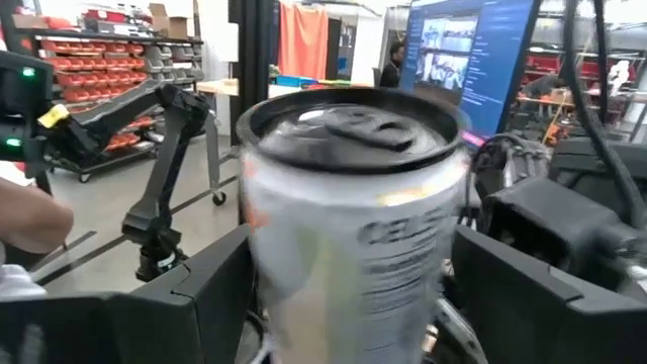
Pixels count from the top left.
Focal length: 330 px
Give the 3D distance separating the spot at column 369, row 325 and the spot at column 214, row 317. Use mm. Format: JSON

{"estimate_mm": 37}

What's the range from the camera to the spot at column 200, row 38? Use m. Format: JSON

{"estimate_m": 3.485}

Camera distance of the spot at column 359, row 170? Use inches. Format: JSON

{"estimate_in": 2.6}

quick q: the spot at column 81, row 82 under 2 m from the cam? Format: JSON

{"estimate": false}

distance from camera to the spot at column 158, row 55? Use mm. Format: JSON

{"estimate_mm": 3272}

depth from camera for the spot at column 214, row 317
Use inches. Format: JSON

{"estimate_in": 2.8}

